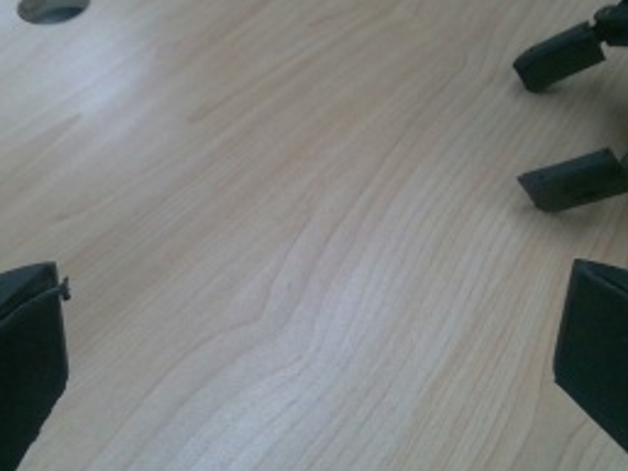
- measured distance the surface at column 164, row 111 to the surface at column 387, row 306: 16.6 cm
- estimated depth of the surface at column 387, row 306: 23.5 cm
- the surface at column 25, row 130 observed depth: 27.9 cm
- lens-to-surface at column 172, row 233 distance: 24.7 cm
